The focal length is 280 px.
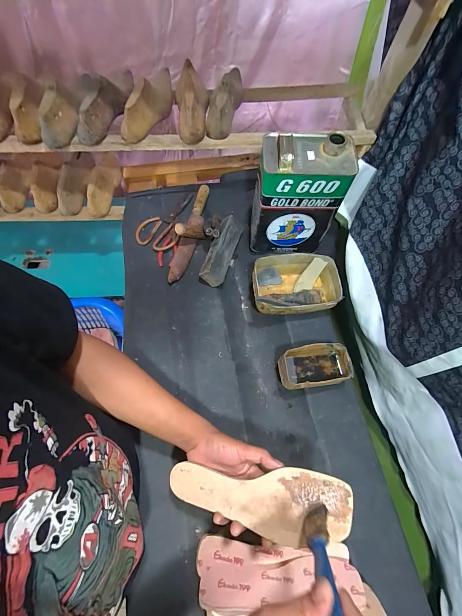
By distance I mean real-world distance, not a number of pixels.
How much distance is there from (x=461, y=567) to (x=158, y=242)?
3.236ft

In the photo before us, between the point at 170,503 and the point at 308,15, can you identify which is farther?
the point at 308,15

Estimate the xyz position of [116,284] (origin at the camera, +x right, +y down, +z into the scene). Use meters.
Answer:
(-0.440, -0.086, 1.046)

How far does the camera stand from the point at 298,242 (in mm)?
674

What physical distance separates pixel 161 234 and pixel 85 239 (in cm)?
47.7

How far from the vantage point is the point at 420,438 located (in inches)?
27.20

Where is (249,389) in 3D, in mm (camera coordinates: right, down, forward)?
(35, 179, 614)

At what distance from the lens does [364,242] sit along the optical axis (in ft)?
2.500

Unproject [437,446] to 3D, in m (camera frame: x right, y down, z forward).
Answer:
(0.449, 0.305, 0.643)

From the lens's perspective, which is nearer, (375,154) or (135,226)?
(375,154)

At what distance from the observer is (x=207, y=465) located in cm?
41.4

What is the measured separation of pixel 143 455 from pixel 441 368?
0.591 m

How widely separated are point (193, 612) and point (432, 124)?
0.990 meters

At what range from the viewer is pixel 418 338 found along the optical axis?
590 mm

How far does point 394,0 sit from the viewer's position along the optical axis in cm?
60.2

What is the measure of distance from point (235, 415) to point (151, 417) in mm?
197

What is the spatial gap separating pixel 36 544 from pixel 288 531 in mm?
280

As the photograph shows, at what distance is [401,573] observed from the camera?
1.543 ft

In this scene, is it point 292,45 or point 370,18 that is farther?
point 292,45

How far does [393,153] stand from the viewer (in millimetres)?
654

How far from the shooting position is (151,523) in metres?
0.465

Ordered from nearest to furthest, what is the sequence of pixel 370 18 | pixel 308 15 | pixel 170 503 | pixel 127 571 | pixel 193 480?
pixel 127 571 → pixel 193 480 → pixel 170 503 → pixel 370 18 → pixel 308 15

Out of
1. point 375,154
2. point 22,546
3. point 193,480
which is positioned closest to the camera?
point 22,546
